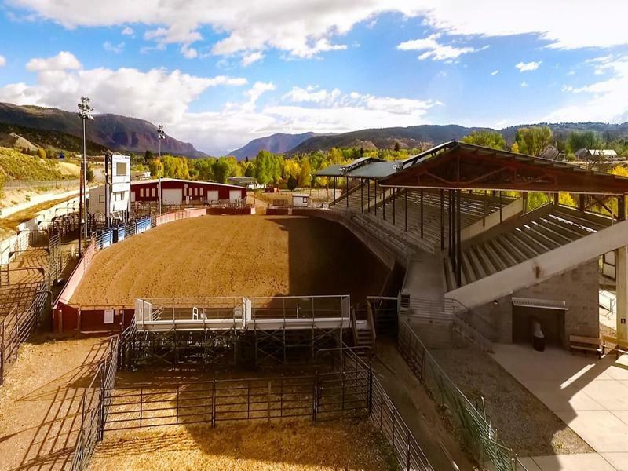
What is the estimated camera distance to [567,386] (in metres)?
13.4

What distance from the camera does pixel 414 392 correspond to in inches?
533

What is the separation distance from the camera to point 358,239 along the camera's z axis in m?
34.5

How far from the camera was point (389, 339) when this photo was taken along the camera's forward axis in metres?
17.7

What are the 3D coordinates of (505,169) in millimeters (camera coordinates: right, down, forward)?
(8081, -2760, 16859)

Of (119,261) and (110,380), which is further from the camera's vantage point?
(119,261)

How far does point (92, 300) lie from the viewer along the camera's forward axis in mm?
20828

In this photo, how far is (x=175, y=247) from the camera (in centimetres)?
2969

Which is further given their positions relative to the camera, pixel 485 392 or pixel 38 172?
pixel 38 172

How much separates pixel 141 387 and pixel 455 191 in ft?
56.4

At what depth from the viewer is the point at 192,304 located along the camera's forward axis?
68.1 feet

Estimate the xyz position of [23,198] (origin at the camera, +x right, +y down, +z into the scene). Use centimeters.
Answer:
(-3303, -416, 4559)

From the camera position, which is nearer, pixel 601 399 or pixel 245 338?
pixel 601 399

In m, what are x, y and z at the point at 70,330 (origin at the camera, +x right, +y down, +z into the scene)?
(-11.08, 4.30, 18.20)

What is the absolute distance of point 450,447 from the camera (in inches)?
424

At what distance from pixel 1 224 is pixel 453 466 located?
36.8 meters

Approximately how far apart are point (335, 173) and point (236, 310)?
3040 centimetres

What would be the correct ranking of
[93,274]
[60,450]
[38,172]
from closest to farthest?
[60,450], [93,274], [38,172]

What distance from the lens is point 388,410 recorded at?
12.0 meters

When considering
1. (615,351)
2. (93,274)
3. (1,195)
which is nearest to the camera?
(615,351)

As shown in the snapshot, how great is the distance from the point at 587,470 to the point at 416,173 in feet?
40.7

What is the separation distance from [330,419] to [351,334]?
5211mm

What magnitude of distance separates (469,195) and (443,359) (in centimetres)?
2422
